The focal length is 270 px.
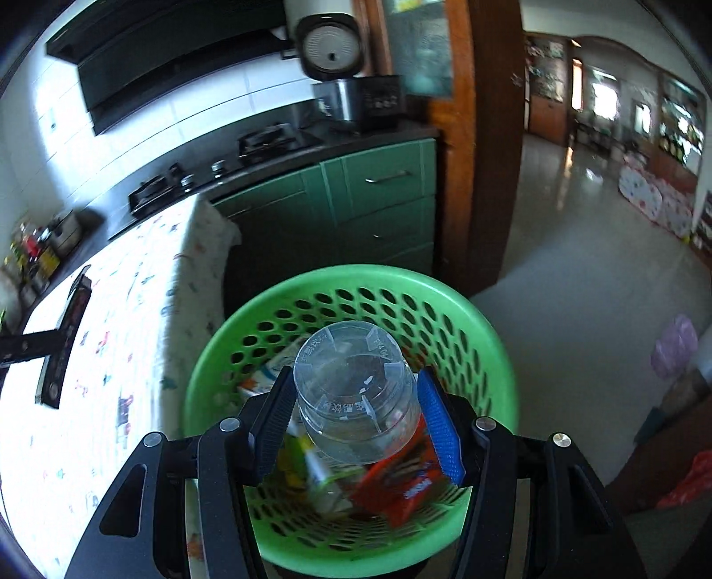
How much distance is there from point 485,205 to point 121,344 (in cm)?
104.5

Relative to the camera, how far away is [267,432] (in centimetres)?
7.6

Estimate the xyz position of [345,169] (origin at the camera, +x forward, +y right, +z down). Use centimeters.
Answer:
(71.9, -2.5, -38.4)

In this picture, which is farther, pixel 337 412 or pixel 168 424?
pixel 168 424

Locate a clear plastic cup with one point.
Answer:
[356,392]

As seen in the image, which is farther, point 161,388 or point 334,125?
point 334,125

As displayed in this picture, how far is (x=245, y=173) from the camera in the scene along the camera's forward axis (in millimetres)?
631

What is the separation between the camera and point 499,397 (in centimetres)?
17.0

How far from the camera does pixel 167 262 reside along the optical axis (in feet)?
1.100

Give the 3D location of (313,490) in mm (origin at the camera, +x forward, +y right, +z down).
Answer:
(185, -33, 153)

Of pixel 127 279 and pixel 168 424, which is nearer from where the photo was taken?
pixel 168 424

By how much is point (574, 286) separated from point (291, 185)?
1470mm

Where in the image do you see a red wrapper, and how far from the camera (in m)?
[400, 486], 0.180 m

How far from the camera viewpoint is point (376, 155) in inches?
28.41

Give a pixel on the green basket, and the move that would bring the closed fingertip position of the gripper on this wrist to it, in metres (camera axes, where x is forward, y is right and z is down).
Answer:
(485, 338), offset (0.073, 0.104, -0.008)

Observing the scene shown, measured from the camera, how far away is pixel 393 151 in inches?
28.79

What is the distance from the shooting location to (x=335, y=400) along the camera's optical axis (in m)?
0.098

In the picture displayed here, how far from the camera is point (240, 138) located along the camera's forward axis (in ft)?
2.472

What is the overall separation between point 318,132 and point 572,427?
1.428 meters

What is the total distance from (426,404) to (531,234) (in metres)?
1.847
